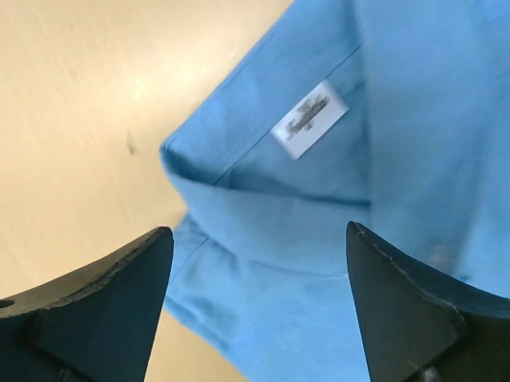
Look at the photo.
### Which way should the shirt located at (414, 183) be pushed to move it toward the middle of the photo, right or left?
Left.

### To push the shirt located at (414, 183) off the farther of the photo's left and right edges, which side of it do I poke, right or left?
Right.

